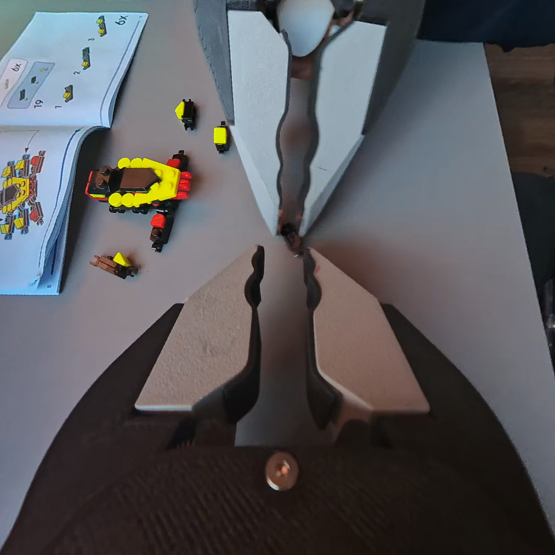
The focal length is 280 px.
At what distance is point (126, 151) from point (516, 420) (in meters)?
0.286

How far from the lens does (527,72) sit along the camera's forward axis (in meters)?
1.163

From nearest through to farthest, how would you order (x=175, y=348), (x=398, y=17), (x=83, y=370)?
(x=175, y=348), (x=398, y=17), (x=83, y=370)

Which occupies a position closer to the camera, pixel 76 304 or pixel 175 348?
pixel 175 348

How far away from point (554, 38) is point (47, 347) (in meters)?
0.446

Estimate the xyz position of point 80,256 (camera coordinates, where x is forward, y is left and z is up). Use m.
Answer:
(0.178, 0.123, 0.014)

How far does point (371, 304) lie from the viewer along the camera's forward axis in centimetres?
9.3

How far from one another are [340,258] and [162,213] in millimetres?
114

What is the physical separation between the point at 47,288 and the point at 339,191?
188 mm

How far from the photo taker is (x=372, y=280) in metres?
0.164

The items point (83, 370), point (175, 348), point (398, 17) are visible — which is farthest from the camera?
point (83, 370)

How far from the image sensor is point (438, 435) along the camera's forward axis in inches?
2.28

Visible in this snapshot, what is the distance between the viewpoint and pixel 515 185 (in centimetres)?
33.4

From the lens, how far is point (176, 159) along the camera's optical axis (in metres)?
0.184

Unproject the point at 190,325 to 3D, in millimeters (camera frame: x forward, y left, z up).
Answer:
(87, 27, -15)

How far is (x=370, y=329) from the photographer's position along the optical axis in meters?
0.084

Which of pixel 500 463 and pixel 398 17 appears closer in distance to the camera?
pixel 500 463

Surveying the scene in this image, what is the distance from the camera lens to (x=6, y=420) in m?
0.150

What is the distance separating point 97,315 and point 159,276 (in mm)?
40

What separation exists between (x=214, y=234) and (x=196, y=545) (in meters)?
0.155

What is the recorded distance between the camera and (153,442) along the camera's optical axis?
5.8 centimetres

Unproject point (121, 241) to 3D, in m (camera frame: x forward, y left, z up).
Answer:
(0.180, 0.099, 0.023)
